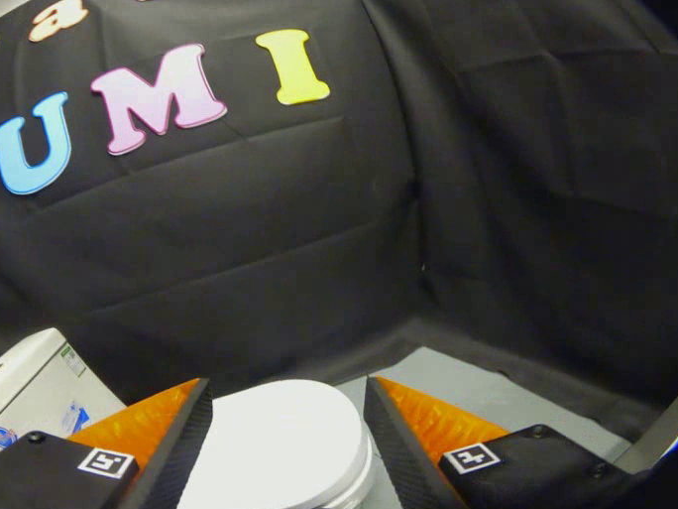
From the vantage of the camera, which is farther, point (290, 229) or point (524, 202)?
point (290, 229)

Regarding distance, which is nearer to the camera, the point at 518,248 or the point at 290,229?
the point at 518,248

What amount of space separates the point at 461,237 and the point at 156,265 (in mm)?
953

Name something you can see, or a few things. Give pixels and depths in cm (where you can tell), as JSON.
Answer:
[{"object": "pale grey floor", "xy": [489, 397], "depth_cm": 77.5}, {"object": "white ceramic toilet", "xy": [271, 466]}]

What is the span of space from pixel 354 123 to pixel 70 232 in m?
0.982

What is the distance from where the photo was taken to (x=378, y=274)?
1.112 m

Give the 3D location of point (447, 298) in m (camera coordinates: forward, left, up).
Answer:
(1.115, -0.393, -0.177)

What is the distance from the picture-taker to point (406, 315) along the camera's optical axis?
1.205 meters

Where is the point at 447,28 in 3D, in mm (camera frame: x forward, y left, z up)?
(701, -364, 762)

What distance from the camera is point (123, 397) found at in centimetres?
89.7

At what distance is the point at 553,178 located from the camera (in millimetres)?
655

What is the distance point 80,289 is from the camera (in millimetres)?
779

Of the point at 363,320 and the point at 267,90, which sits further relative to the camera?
the point at 363,320

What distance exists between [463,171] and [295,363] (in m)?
0.924

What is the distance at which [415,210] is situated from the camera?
111.5 centimetres

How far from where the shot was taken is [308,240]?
39.21 inches

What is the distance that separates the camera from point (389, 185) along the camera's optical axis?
3.469ft

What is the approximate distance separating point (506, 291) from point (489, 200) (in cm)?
31.0
